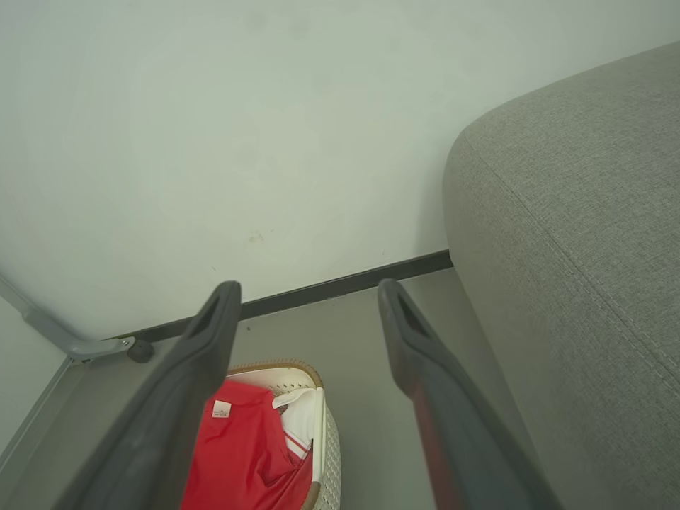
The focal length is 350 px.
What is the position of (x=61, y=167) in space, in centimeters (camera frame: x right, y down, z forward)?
(-51.8, -16.4, 62.1)

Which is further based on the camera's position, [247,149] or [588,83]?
[247,149]

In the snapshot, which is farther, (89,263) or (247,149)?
(89,263)

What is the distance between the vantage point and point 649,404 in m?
0.186

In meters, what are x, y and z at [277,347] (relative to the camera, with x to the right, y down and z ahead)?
(-0.137, 0.203, 0.740)

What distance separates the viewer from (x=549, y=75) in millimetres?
525

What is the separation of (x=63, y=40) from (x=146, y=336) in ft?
2.211

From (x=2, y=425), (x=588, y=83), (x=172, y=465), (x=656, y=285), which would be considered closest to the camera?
(x=172, y=465)

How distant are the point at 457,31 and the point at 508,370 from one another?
0.450m

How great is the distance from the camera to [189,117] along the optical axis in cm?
57.1

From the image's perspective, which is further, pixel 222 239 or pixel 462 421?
pixel 222 239

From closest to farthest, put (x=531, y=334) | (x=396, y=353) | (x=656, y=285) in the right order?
(x=396, y=353)
(x=656, y=285)
(x=531, y=334)

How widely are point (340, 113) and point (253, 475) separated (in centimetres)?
55.1

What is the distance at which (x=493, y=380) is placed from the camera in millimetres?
531

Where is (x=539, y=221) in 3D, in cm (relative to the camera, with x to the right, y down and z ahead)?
(17.0, -2.8, 30.4)

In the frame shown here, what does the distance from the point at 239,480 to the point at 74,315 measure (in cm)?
71.2

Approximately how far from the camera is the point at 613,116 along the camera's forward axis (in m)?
0.332

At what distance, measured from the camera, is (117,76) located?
0.534 metres

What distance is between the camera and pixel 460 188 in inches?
17.89

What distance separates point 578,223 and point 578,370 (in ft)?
0.364

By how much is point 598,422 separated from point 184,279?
771 mm

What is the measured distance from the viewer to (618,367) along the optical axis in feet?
0.679

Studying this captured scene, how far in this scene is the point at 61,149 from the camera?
0.602m
